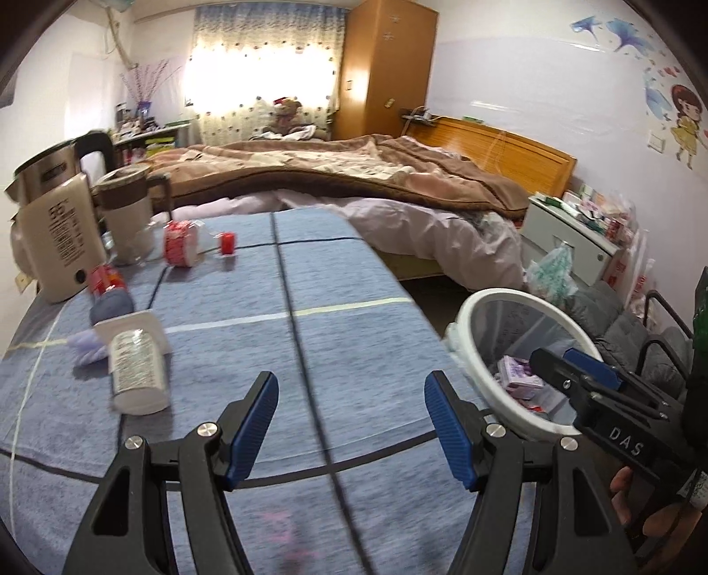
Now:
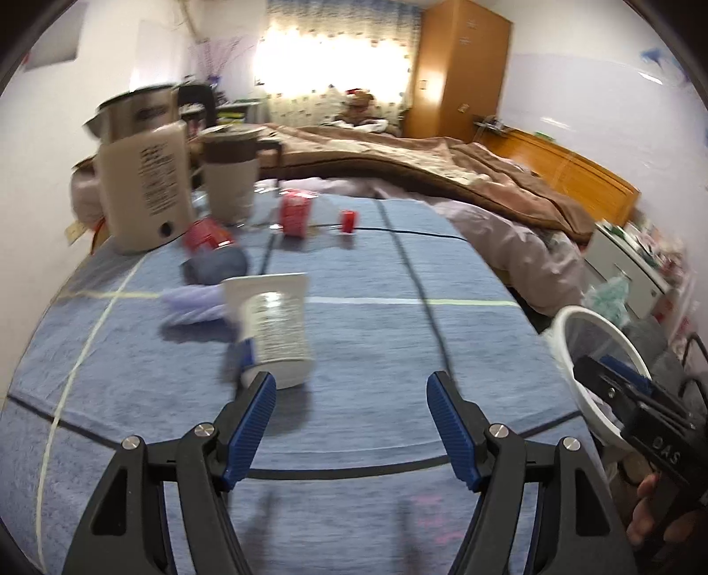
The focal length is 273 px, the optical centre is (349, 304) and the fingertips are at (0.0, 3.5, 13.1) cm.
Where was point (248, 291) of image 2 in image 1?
[112, 331]
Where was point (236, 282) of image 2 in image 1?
[103, 326]
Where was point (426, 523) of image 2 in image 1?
[275, 538]
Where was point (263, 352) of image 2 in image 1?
[119, 384]
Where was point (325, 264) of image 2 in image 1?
[204, 290]
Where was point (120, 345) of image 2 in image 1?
[47, 387]
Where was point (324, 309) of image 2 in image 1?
[192, 336]
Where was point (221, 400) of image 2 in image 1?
[113, 424]
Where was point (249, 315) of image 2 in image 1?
[113, 352]
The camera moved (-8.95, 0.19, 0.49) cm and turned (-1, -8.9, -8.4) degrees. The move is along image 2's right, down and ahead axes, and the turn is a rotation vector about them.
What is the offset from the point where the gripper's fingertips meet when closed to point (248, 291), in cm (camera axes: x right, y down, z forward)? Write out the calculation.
Same point in image 1: (112, 331)
Lens distortion: too large to triangulate
Estimated depth ≈ 16.6 cm
Right of the camera ≈ -6.5 cm
Down from the camera ≈ -0.9 cm
Offset = (right, down, depth) − fingertips = (-6.5, -0.9, 16.6) − (0.0, 3.5, 13.1) = (-6.5, -4.4, 3.5) cm
Would closing now pinch that exact spot? no
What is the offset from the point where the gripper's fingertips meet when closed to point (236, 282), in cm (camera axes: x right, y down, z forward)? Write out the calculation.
Same point in image 1: (103, 326)
Lens distortion: too large to triangulate
Estimated depth ≈ 16.4 cm
Right of the camera ≈ -7.2 cm
Down from the camera ≈ -1.4 cm
Offset = (right, down, depth) − fingertips = (-7.2, -1.4, 16.4) − (0.0, 3.5, 13.1) = (-7.2, -4.9, 3.3) cm
Would closing now pinch that exact spot? no
